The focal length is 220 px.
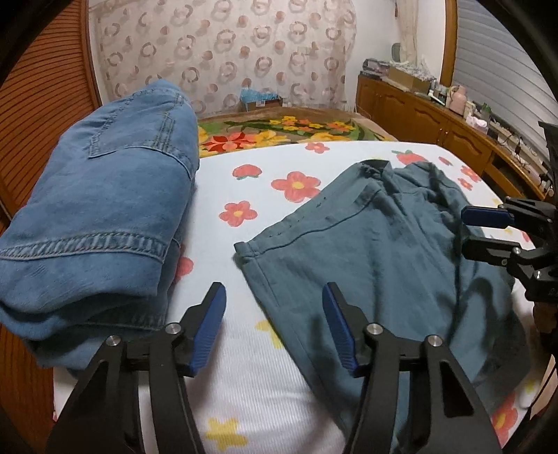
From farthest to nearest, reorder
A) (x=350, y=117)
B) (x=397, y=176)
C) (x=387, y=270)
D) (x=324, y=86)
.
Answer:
(x=324, y=86)
(x=350, y=117)
(x=397, y=176)
(x=387, y=270)

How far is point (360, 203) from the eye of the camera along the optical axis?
196 mm

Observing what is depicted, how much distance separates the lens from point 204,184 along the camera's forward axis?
0.764ft

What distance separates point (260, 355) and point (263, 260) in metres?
0.069

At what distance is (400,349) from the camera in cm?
6.3

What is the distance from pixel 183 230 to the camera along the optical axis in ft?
0.591

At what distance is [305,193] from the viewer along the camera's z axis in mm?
219

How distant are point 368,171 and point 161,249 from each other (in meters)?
0.227

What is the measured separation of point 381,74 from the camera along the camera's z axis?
1.350m

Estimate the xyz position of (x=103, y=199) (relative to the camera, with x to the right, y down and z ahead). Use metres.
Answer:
(-0.092, -0.019, 0.090)

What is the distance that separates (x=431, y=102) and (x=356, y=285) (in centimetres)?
181.4

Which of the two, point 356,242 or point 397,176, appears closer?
point 356,242

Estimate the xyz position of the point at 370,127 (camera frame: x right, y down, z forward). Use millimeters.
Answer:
(594, -645, 1103)

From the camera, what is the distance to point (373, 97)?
1.539 meters

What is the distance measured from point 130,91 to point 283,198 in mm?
1988

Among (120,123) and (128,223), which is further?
(120,123)

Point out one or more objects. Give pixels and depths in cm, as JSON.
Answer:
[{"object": "flowered blanket", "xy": [279, 131], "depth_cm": 96.3}, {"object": "flowered bed sheet", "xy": [244, 349], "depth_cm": 12.0}, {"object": "wooden cabinet", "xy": [436, 122], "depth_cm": 102.1}]

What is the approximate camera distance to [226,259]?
0.166 metres
